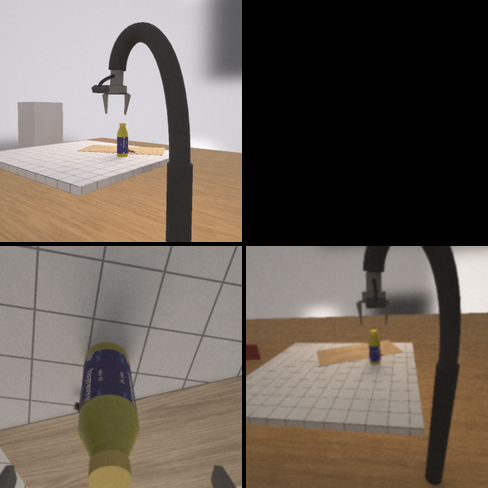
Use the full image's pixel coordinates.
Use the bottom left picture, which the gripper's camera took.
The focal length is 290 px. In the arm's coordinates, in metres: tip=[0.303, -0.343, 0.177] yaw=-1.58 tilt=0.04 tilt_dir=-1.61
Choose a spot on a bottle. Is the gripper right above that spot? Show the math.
Bottle: pixel (107, 417)
Where the gripper would land: (107, 310)
Gap right in the image ≈ -0.002 m
Gap up in the image ≈ -0.041 m
Image right, in the arm's axes = (cos(yaw), sin(yaw)) = (cos(-1.58), sin(-1.58)) = (-0.009, -1.000)
Image up, in the arm's axes = (-sin(yaw), cos(yaw)) = (1.000, -0.009)
Move = gap right × image right + gap up × image up = -0.002 × (-0.009, -1.000) + (-0.041) × (1.000, -0.009) = (-0.041, 0.002) m
Target = tip + move = (0.303, -0.343) + (-0.041, 0.002) = (0.262, -0.341) m
Length of the move = √((-0.041)² + 0.002²) = 0.041 m
Lined up (within 0.02 m)? 0.041 ≥ 0.02, so no
